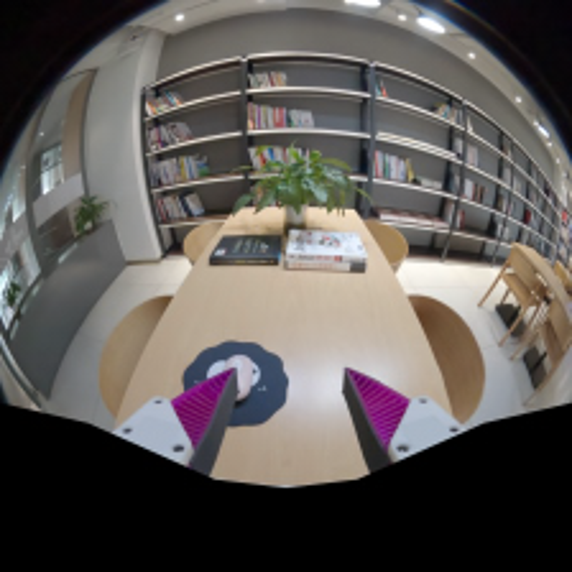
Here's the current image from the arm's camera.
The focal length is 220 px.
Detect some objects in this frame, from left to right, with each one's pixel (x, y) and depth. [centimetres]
- wooden chair: [126, 343]; 54.5 cm
- white book: [192, 200]; 211.8 cm
- wooden chair: [195, 243]; 103.6 cm
- black book: [233, 248]; 78.5 cm
- white computer mouse: [243, 366]; 41.1 cm
- dark round mat: [266, 397]; 37.9 cm
- green potted plant: [302, 182]; 73.0 cm
- white book: [302, 243]; 75.7 cm
- white book: [305, 118]; 160.9 cm
- wooden table: [320, 325]; 52.6 cm
- white book: [343, 266]; 70.5 cm
- wooden chair: [391, 243]; 104.1 cm
- wooden chair: [453, 343]; 53.2 cm

